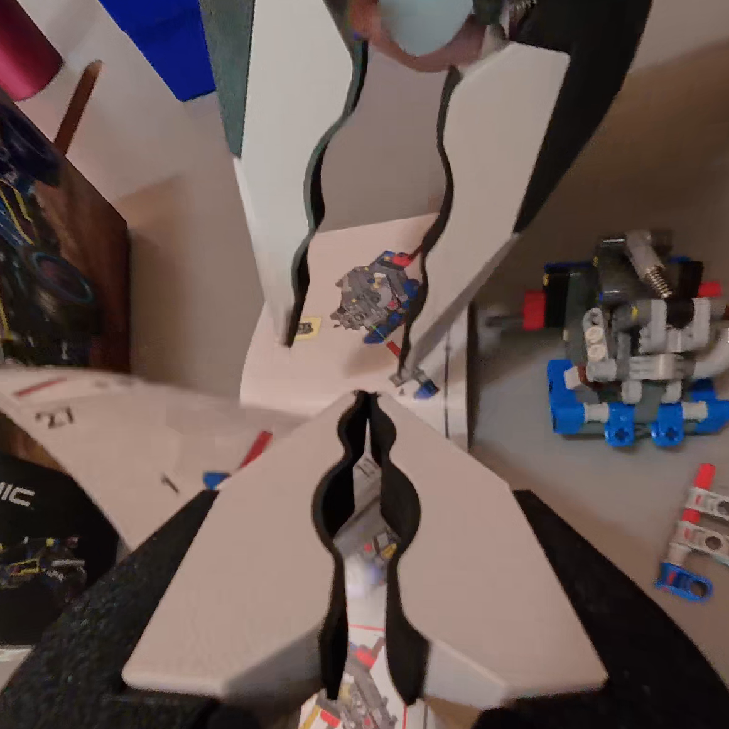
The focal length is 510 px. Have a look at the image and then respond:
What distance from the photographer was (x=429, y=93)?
0.327 metres

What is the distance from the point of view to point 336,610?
68 millimetres

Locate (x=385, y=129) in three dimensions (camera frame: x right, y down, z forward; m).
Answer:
(0.012, -0.129, 0.323)

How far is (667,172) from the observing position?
0.815ft

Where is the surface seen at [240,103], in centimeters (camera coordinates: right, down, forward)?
(-3.1, -6.2, 14.1)

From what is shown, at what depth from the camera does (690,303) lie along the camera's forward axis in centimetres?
15.2

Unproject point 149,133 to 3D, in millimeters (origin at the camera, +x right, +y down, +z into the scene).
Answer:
(-153, -156, 398)

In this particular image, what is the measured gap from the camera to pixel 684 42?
286 mm

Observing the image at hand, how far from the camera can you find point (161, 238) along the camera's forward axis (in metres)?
0.337

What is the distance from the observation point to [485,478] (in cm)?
9.7

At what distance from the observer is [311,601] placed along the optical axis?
0.070 m

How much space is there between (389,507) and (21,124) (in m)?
0.285

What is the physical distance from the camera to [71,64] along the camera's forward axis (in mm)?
485
